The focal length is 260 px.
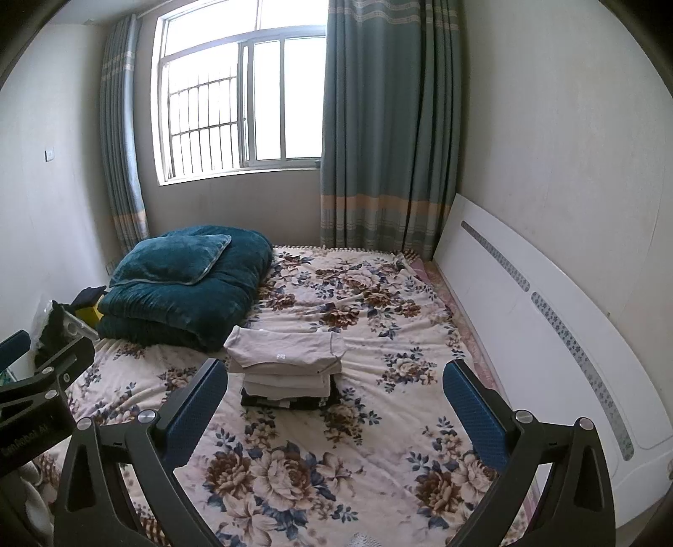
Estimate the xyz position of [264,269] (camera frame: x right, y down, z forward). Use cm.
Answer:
(-37.3, -7.3, 133.7)

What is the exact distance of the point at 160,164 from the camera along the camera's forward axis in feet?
5.440

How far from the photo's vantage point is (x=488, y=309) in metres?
1.015

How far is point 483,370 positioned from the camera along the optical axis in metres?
0.873

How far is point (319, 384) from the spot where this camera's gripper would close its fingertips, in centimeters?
62.9

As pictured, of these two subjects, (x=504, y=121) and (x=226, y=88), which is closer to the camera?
(x=504, y=121)

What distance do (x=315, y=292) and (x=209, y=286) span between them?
0.504m

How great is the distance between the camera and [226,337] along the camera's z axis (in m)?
0.926

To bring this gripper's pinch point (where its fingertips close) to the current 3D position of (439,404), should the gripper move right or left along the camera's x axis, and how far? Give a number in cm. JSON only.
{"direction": "right", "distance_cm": 34.3}

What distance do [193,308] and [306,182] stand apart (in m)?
1.204

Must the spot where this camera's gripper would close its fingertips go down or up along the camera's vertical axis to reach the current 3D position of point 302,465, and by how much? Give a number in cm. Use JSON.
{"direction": "down", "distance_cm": 46.8}

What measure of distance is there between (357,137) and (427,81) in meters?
0.605

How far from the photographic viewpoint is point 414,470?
571 millimetres

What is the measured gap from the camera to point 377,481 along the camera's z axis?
556mm

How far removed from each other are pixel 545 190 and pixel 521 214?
0.183m

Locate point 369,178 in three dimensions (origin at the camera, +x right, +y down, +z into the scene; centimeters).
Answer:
(22.3, -67.4, 156.3)

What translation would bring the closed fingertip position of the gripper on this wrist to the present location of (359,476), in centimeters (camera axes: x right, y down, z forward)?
(6.4, 49.4, 44.1)

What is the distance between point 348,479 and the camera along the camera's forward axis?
0.563 metres

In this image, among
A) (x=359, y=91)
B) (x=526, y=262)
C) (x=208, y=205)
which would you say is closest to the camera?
(x=526, y=262)

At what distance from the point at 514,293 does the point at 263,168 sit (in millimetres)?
1782

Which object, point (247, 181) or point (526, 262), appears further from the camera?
point (247, 181)

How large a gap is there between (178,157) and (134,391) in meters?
1.945

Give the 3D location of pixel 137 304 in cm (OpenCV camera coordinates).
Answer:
(-83.7, 8.9, 86.4)

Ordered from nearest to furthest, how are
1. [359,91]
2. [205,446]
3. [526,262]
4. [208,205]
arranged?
[205,446] → [526,262] → [359,91] → [208,205]

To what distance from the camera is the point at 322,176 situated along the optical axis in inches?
61.33

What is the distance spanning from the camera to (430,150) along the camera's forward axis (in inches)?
55.68

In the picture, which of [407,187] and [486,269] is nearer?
[486,269]
